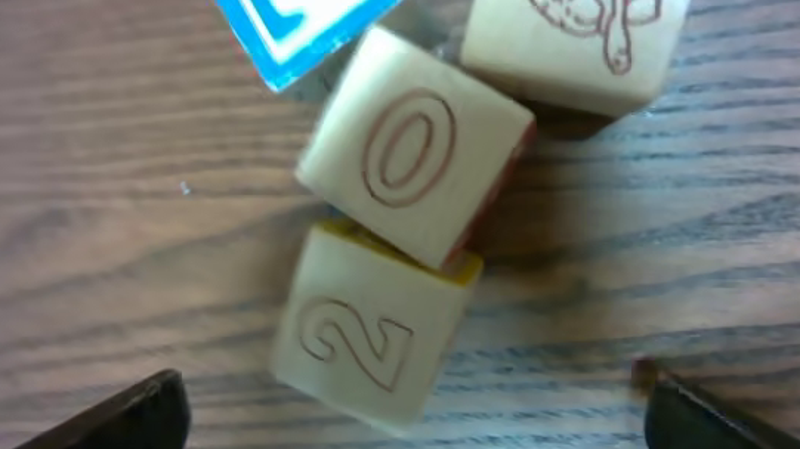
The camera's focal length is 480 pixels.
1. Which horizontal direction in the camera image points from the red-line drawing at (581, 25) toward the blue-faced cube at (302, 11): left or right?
Left
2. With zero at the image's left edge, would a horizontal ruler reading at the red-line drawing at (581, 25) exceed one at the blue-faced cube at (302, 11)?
Yes
